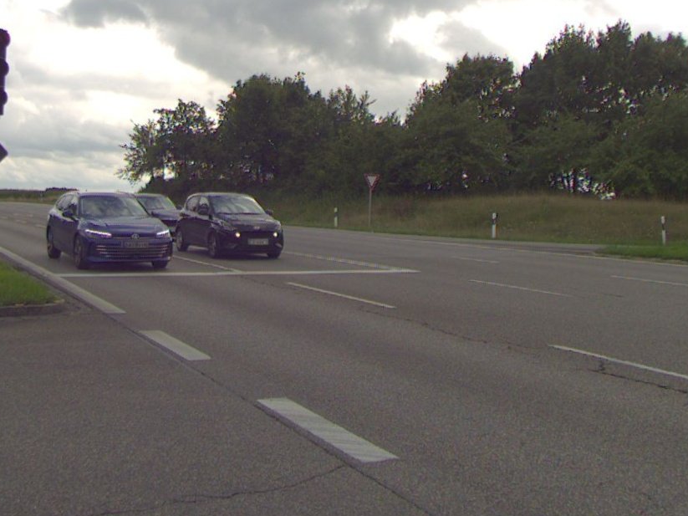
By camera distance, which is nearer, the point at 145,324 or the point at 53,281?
the point at 145,324

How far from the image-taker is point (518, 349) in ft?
27.4

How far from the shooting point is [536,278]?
15.3m

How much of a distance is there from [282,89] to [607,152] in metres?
25.5

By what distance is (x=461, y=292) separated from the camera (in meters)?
12.8

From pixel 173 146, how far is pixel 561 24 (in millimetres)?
35539

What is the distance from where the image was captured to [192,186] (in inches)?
2816

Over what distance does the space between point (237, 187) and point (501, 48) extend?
22741 millimetres

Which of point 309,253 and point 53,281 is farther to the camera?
point 309,253

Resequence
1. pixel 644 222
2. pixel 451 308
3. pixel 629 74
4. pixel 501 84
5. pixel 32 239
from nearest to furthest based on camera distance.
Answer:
pixel 451 308 → pixel 32 239 → pixel 644 222 → pixel 629 74 → pixel 501 84

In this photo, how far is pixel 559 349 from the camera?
338 inches

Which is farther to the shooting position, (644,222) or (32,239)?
(644,222)

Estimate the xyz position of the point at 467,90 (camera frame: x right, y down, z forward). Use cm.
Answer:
(887, -1191, 6255)

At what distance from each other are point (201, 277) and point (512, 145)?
133 feet

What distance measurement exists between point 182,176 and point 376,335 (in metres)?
66.5

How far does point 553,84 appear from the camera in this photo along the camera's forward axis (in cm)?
6087

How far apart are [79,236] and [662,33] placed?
5818 centimetres

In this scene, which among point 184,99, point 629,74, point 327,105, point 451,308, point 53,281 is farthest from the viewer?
point 184,99

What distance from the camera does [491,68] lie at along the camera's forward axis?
62.5m

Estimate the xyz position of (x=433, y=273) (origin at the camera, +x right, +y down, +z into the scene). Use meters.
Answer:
(1.54, 0.25, 15.41)

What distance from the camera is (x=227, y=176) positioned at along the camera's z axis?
69.3 meters

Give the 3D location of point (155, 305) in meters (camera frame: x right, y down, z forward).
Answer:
(-2.36, 0.59, 10.21)

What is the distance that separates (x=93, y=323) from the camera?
878 centimetres
